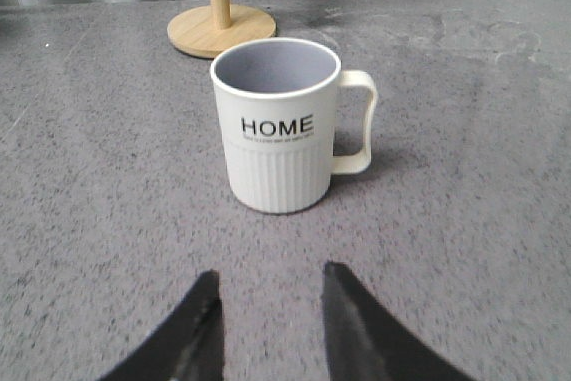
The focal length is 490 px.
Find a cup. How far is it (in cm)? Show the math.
Location: (276, 86)
Endpoints: (286, 38), (314, 203)
Span in pixels = √((314 - 286)² + (203 - 38)²) = 167 px
Actual span ≈ 11.7 cm
Distance = focal length × actual span / span in pixels = 490 × 11.7 / 167 = 34.3 cm
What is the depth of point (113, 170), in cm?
39.0
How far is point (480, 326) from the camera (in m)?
0.269
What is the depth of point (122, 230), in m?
0.337
